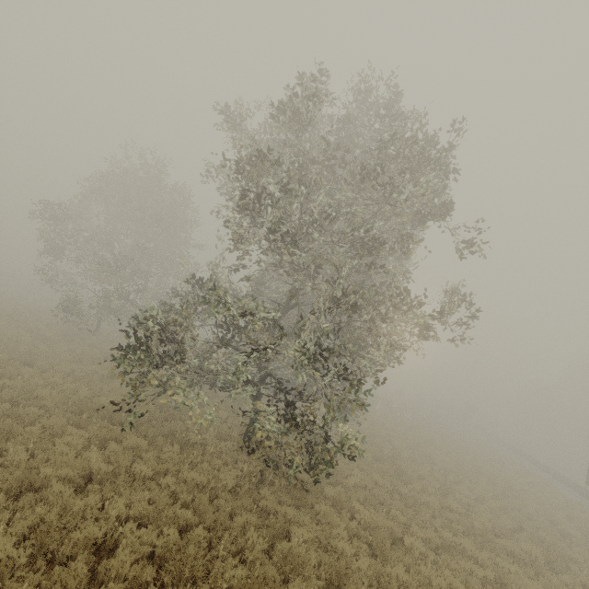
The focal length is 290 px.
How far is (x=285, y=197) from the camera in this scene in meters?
8.55

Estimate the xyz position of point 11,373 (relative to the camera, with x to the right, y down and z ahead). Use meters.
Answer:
(-11.71, 3.26, 12.19)

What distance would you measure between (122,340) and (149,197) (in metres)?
12.9

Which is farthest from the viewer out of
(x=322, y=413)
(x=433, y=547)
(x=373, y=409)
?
(x=373, y=409)

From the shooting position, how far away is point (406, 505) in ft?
40.0

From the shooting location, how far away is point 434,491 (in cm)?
1421

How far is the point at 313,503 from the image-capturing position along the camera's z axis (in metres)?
10.0

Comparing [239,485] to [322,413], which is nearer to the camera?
[239,485]

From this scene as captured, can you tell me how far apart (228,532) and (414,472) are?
12988 mm

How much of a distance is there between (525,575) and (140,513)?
489 inches

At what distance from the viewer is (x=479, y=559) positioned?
949cm

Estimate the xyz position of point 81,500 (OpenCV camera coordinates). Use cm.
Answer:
(-480, 463, 663)

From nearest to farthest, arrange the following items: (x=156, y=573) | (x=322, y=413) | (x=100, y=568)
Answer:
1. (x=100, y=568)
2. (x=156, y=573)
3. (x=322, y=413)

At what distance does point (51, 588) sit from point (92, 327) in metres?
27.5

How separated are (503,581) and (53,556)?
11880 mm

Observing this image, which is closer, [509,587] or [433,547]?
[509,587]

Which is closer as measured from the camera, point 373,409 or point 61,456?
point 61,456

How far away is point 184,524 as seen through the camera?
698cm

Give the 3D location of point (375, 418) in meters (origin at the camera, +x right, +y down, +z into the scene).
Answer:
(8.25, 12.54, 29.83)

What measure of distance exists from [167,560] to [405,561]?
6647 mm

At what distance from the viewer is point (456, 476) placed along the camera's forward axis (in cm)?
1838

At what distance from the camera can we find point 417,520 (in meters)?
10.9
